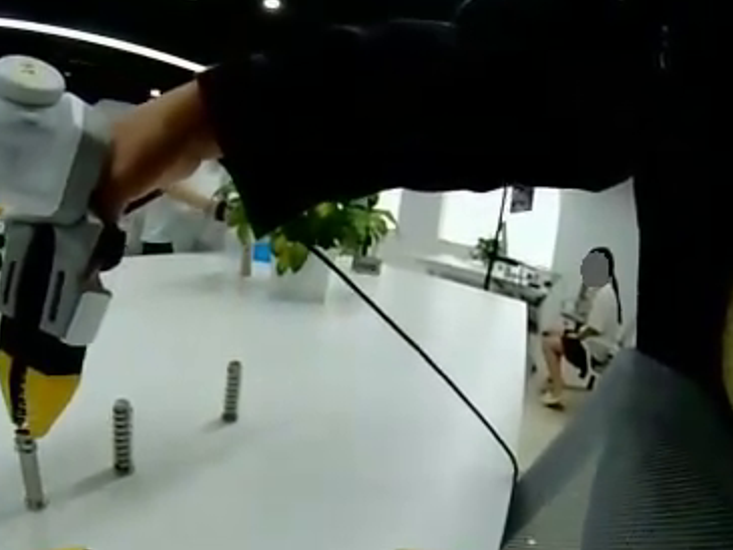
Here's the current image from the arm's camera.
the bare pin at column 31, row 468 distance from viewpoint: 7.1 inches
far object the spot at pixel column 258, row 320 vs the spot at pixel column 360, row 548: the spot at pixel column 258, row 320
closest to lens, the spot at pixel column 589, row 243 or the spot at pixel column 272, row 235: the spot at pixel column 272, row 235
the spot at pixel column 406, row 284 → the bare pin at column 31, row 468 length: 58.3 inches
measured depth of the spot at pixel column 173, row 49: 161.7 inches
the spot at pixel column 406, row 284 camera depth: 63.6 inches
depth of the spot at pixel column 141, row 292: 31.7 inches
